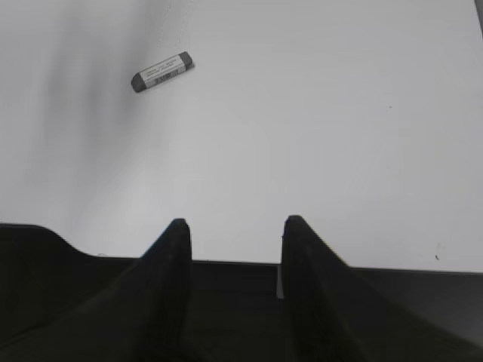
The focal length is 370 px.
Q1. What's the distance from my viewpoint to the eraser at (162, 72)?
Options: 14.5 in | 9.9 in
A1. 14.5 in

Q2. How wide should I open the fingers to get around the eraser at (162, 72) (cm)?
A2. 1.8 cm

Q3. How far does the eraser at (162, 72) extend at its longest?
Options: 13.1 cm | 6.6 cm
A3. 6.6 cm

